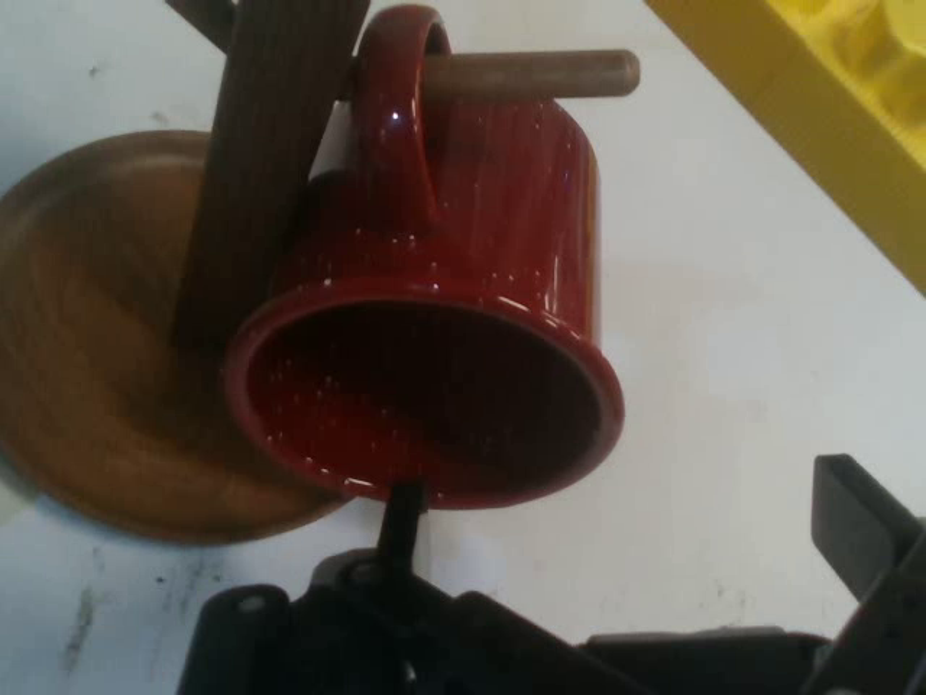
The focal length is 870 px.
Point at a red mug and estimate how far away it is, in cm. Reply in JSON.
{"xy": [420, 348], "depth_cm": 27.8}
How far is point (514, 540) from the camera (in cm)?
29.1
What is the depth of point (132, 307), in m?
0.27
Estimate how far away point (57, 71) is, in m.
0.33
